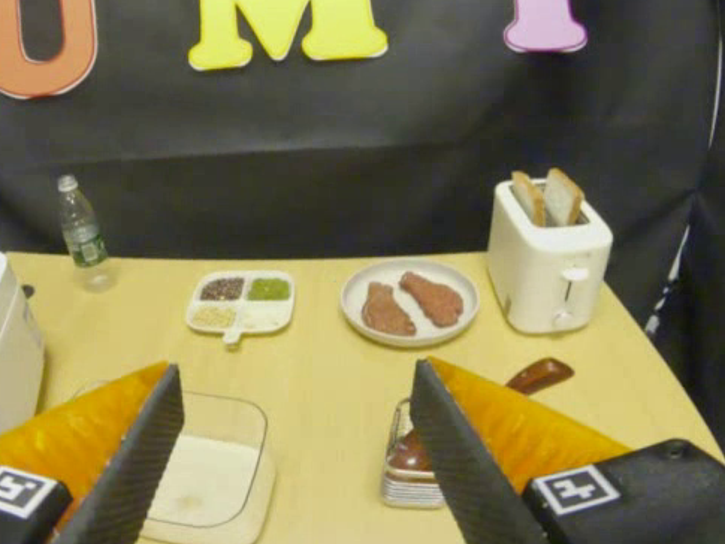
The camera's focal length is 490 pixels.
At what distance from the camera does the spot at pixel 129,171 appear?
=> 819 millimetres
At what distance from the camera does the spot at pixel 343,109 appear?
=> 805 millimetres
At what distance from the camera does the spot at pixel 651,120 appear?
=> 847 millimetres
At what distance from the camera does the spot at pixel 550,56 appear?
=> 776 millimetres
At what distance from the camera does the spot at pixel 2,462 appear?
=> 76 millimetres
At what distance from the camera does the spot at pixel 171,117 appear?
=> 775 millimetres
